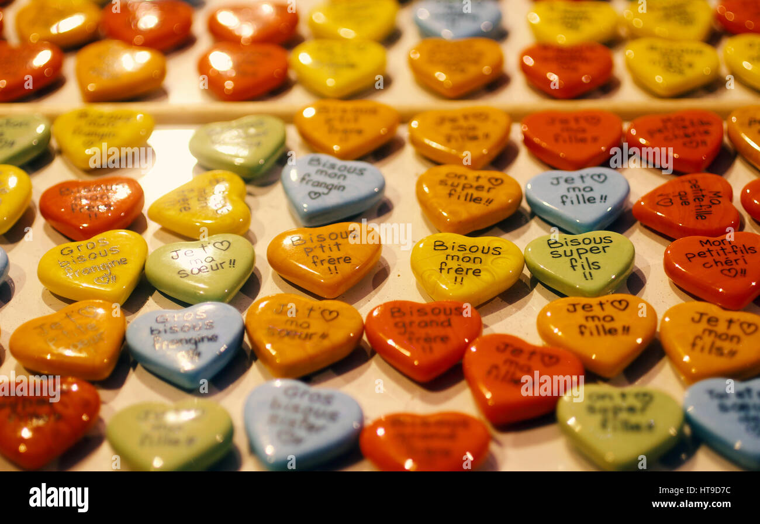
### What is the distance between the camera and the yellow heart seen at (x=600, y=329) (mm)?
369 millimeters

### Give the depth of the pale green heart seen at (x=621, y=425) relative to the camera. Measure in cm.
34.1 centimeters

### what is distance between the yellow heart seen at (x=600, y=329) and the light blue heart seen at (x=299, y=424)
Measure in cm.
11.8 centimeters

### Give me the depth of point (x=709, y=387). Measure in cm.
35.0 centimeters

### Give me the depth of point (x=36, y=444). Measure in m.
0.341 meters

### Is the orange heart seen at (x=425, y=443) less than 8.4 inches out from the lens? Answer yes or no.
no

